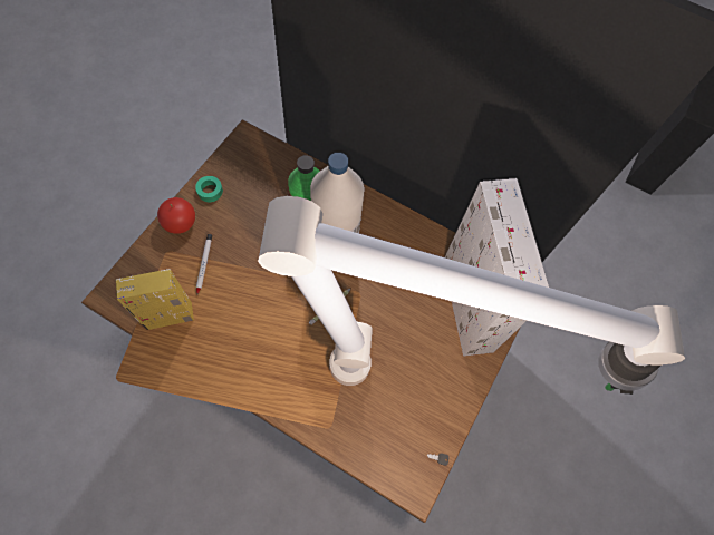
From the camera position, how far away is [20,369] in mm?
1752

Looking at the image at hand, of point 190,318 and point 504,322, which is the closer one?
point 504,322

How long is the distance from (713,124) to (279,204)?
182.7 centimetres

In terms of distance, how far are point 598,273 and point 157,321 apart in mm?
1613

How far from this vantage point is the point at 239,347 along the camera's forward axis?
101.2cm

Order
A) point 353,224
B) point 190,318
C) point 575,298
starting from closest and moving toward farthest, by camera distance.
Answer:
point 575,298 < point 353,224 < point 190,318

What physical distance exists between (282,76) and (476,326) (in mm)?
770

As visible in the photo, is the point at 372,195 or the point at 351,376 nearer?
the point at 351,376

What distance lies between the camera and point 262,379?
0.990m

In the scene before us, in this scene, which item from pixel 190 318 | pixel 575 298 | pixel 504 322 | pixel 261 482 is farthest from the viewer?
pixel 261 482

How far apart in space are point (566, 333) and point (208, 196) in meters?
1.352

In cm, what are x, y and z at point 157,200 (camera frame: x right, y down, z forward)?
(-74.5, -25.3, 203.3)

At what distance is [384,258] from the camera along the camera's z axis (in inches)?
22.03

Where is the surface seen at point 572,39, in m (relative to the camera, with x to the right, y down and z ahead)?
(0.330, -0.349, 0.831)

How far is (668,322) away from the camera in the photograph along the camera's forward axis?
2.230 feet

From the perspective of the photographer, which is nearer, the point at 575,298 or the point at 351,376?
the point at 575,298

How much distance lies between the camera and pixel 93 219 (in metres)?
1.987

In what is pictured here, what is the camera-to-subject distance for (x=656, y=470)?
172.6 cm

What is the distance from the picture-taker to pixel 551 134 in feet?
3.291

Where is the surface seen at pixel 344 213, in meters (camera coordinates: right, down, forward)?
(-0.021, -0.088, 0.882)

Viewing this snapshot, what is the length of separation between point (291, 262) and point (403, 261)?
0.117 meters

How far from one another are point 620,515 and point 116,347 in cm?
168.5

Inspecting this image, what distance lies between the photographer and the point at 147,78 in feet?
7.439
